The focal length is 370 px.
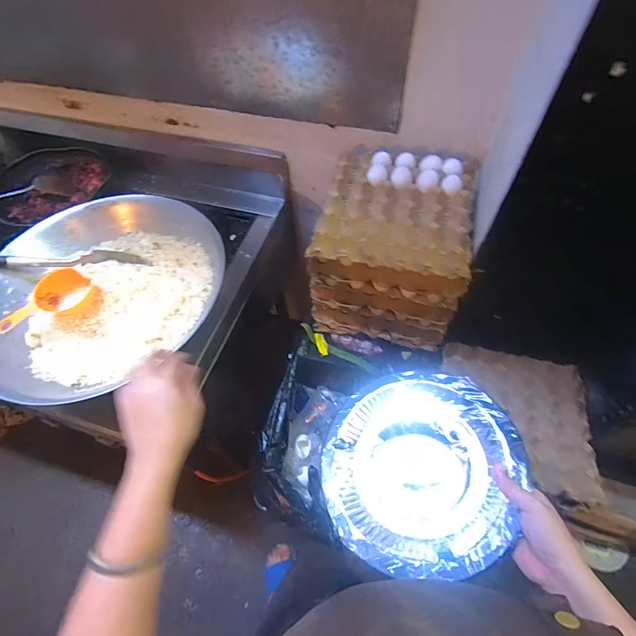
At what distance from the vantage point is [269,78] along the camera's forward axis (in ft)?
2.519

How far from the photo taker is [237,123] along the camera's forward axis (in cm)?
89.8

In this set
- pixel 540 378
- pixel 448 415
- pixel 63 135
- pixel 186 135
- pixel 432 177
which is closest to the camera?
pixel 448 415

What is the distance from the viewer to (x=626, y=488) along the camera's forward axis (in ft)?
3.318

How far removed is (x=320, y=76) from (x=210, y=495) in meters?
1.305

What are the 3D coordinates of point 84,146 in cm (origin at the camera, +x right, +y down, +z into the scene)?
(-66.2, -48.6, 103.6)

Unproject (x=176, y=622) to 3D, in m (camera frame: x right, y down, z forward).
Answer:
(-0.439, 0.946, 1.134)

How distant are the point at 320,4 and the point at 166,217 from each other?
1.619ft

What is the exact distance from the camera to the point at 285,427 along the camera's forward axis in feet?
2.718

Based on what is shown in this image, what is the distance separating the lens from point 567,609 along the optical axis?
0.968 ft

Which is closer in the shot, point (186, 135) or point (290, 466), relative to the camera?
point (290, 466)

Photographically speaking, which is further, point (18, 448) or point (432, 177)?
point (18, 448)

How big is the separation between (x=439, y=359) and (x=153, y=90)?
93.4 cm

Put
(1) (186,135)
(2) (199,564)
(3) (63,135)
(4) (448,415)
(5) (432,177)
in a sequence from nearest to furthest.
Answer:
(4) (448,415)
(5) (432,177)
(1) (186,135)
(3) (63,135)
(2) (199,564)

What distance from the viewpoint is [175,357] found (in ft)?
1.536

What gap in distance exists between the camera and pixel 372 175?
2.397 ft

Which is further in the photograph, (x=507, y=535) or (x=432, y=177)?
(x=432, y=177)

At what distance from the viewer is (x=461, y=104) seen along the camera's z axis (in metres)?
0.737

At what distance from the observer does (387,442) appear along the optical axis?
1.709 ft

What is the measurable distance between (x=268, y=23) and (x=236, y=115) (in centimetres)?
23.4

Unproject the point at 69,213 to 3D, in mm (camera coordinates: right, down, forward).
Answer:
(-539, -226, 791)

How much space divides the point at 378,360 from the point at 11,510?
143.9 centimetres

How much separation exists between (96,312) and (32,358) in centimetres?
13.5
